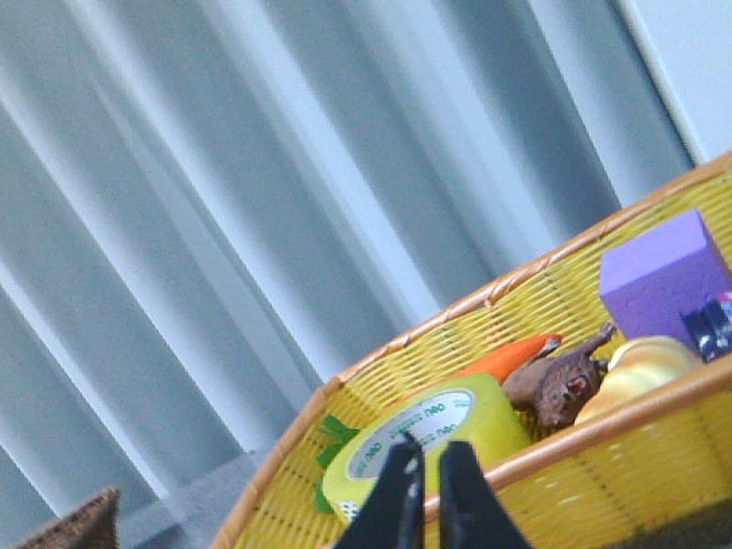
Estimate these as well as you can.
the purple block sideways distance from gripper (m): right 0.126
the tape L-R distance from jaws (m): right 0.008
the purple block approach-axis distance ahead of gripper (m): 0.229
